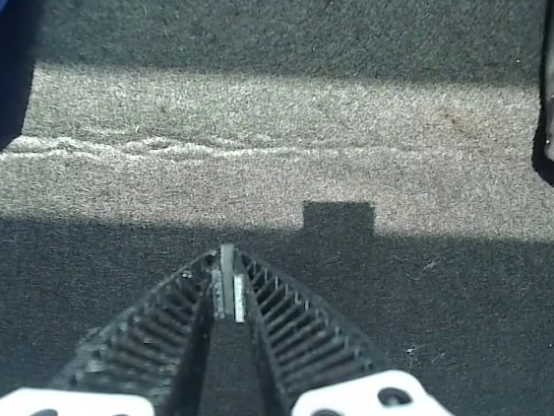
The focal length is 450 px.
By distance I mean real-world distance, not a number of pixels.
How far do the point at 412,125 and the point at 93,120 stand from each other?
15.2cm

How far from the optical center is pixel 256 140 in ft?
0.701

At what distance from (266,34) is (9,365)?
0.763 ft

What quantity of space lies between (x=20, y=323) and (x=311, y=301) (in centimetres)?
21.0

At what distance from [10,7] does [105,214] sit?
101 mm

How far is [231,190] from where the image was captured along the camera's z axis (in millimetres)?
226

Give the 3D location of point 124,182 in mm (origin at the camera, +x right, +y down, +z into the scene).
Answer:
(-75, -12, 221)

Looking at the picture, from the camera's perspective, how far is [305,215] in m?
0.232

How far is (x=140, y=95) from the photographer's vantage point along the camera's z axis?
205mm

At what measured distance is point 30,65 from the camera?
0.199 metres

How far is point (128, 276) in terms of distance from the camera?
9.38 inches

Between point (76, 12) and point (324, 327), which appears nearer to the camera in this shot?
point (324, 327)

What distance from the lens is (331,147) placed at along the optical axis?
21.8 centimetres

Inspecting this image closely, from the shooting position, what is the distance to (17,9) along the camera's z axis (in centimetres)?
19.1

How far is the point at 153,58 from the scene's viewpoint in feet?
0.645

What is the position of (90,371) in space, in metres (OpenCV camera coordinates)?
(-0.035, 0.030, 0.084)

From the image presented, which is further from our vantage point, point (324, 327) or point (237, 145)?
point (237, 145)

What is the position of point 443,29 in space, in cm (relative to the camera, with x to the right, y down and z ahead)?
(7.6, -8.1, 20.4)

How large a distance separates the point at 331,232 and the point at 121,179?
11.0 centimetres

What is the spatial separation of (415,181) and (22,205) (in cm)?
19.8

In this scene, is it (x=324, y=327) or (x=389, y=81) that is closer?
(x=324, y=327)
